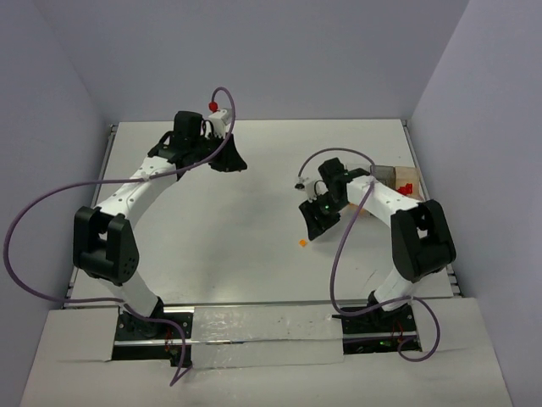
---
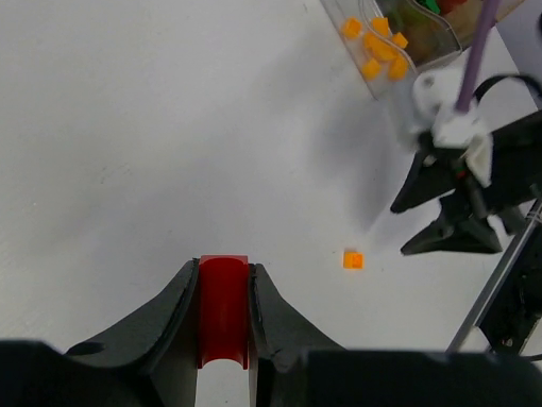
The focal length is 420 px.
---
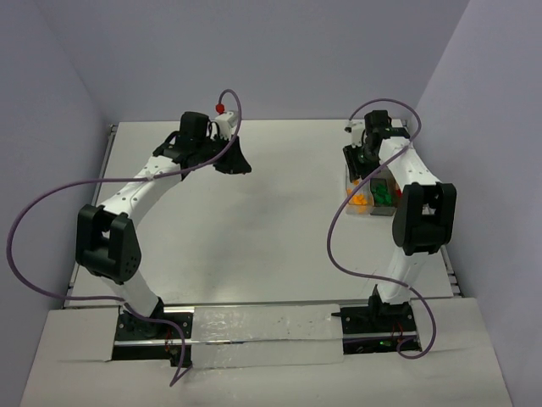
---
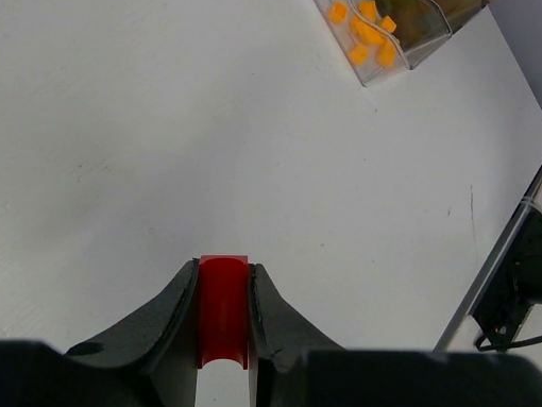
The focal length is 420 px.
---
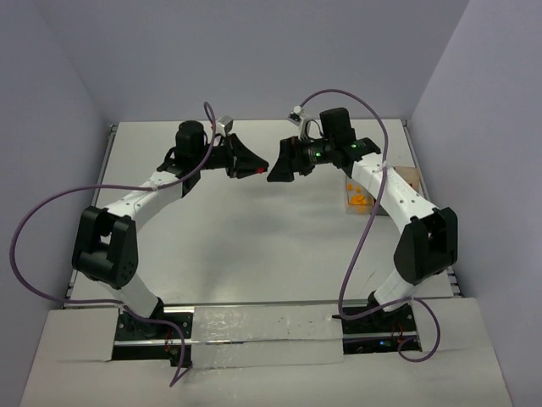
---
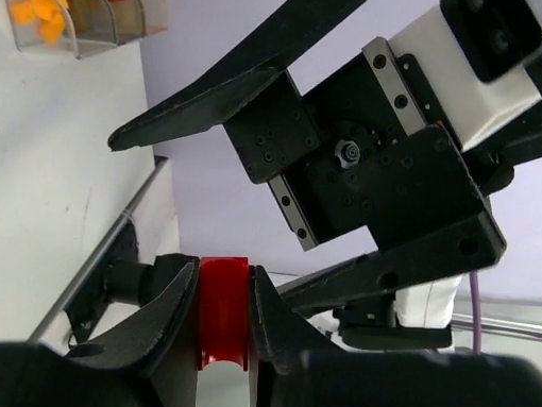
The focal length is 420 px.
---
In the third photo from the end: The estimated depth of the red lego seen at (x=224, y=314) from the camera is 94 millimeters.
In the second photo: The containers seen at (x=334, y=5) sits 453 millimeters from the camera.
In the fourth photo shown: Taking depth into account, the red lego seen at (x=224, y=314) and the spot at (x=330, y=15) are 408 millimeters apart.
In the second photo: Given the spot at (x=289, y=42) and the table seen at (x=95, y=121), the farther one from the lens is the spot at (x=289, y=42).
